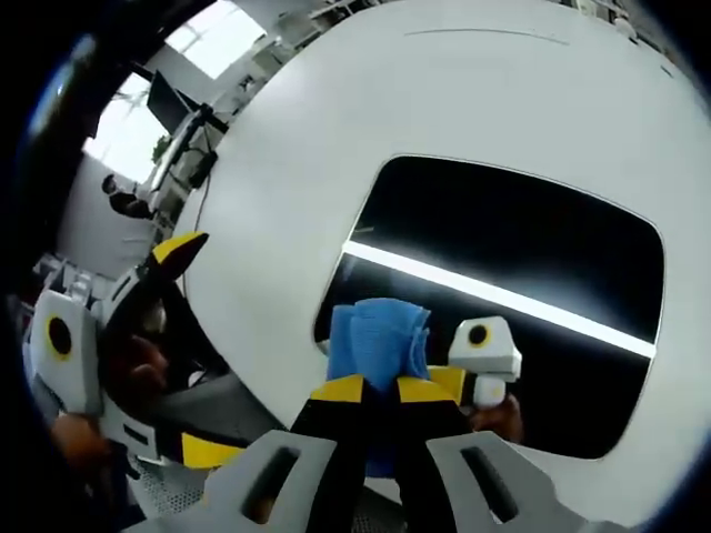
Estimate the camera's range to the blue cleaning cloth at (378, 338). I need it in meters.
It's 0.107 m away.
Can you measure the blue cleaning cloth at (378, 338) to the bright ceiling light strip at (500, 300) (meters)?
About 0.069 m.
How far away from the viewer does the bright ceiling light strip at (500, 300) sit (meters)?
0.113 m.
